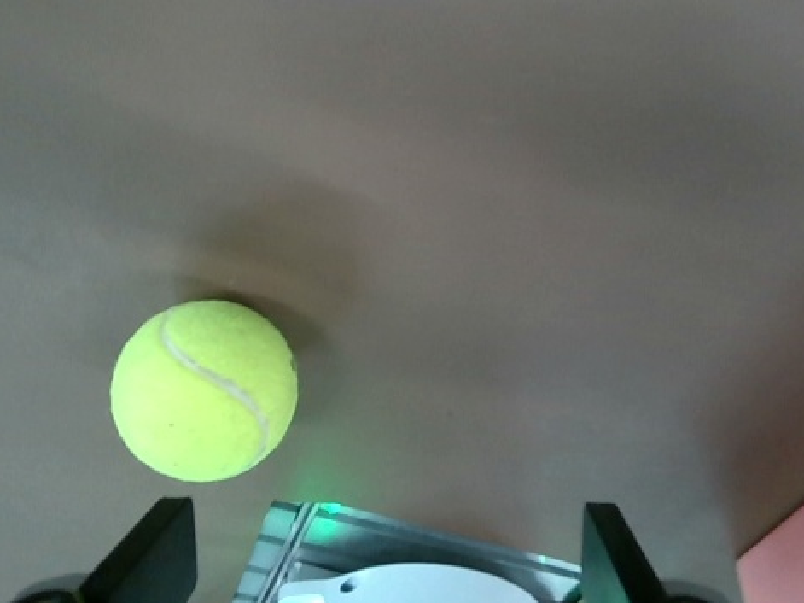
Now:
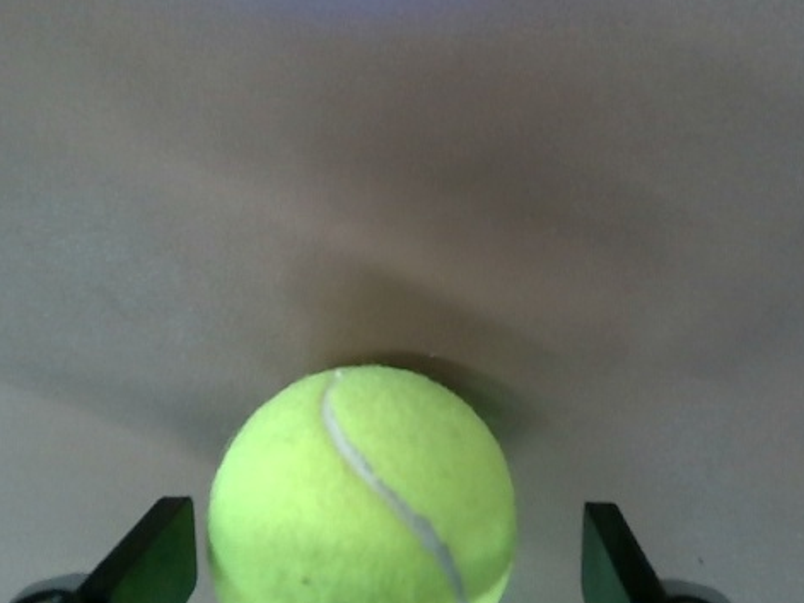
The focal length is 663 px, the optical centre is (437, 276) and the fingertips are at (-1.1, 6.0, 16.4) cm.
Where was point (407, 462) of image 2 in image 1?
[213, 353]
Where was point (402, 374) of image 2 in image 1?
[208, 304]
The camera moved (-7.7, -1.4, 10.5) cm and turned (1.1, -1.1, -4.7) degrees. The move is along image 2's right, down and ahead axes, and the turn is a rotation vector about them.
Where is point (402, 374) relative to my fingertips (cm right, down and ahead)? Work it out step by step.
Match in image 1: (208, 304)
Lens distortion: small
With the camera's turn undone = (208, 304) rotated by (-1.1, 1.1, 4.7) degrees = (220, 298)
Parallax in x = 220 − 402 = -182 px
Pixels from centre = 220 − 437 = -217 px
Depth = (focal length × move right − pixels from centre × move ahead) / parallax = (663 × (-7.7) − (-217) × 10.5) / (-182) = (-5105.1 − (-2278.5)) / (-182) = -2826.6 / (-182) = 15.5 cm
Right of the camera = (x − centre x) × depth / focal length = (402 − 437) × 15.5 / 663 = -0.8 cm
Down from the camera = (y − centre y) × depth / focal length = (374 − 276) × 15.5 / 663 = 2.3 cm
From the fingertips = (right, down, depth) − fingertips = (-0.8, 2.3, 15.5) − (-1.1, 6.0, 16.4) = (0.3, -3.7, -0.9) cm
Between the fingers? no
